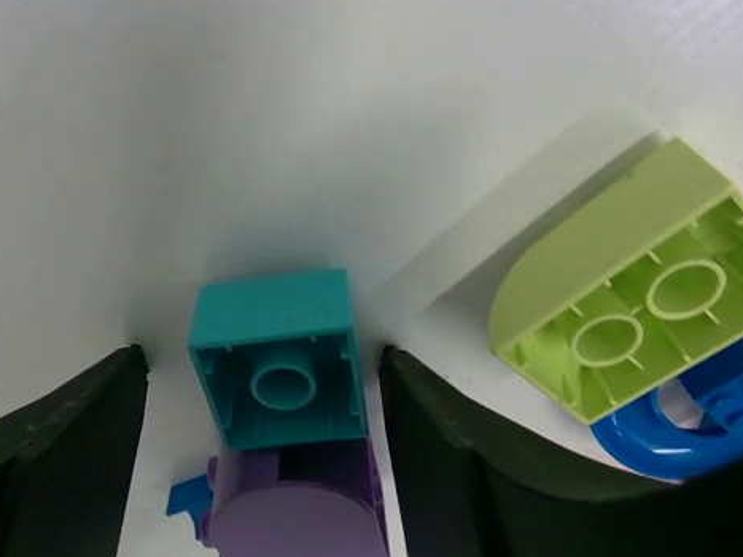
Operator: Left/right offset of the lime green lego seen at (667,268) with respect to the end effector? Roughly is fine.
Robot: Right: 7 cm.
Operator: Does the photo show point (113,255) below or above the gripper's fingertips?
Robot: Above.
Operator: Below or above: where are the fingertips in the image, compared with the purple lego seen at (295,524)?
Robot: Above.
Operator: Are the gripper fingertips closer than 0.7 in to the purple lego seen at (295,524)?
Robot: No.
